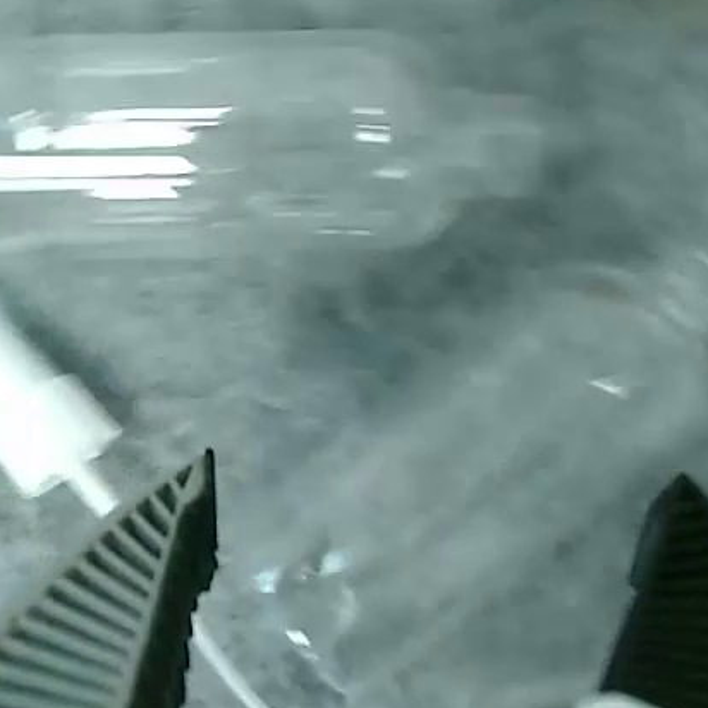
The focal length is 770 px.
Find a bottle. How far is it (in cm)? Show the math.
Position in the image: (126, 145)
Endpoints: (227, 34), (232, 249)
Span in the image = sqrt((232 - 227)^2 + (249 - 34)^2) = 215 px
Physical span: about 4.8 cm
Depth = focal length * physical span / span in the image = 770 * 4.8 / 215 = 17.2 cm
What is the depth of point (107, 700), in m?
0.082
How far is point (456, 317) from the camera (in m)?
0.168
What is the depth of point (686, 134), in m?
0.160
